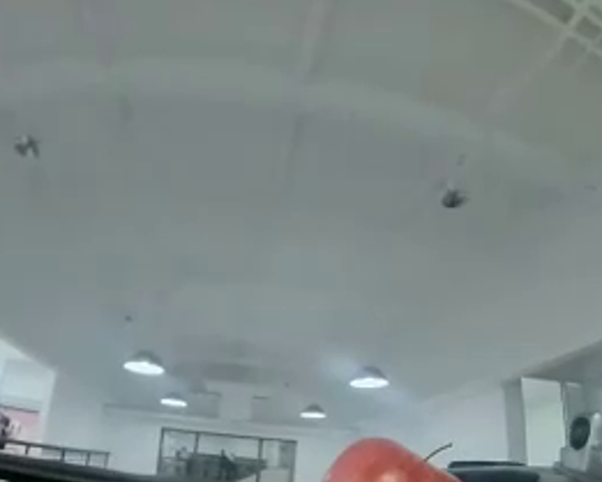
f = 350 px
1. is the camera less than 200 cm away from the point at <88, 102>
no
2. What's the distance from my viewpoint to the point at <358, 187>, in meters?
3.225 m.
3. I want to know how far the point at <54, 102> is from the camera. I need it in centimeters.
Estimated at 250.5 cm.
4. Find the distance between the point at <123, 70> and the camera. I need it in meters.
The depth is 2.454 m.
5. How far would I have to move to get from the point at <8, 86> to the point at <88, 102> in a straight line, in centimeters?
I get 70.9 cm.
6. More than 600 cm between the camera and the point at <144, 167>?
no
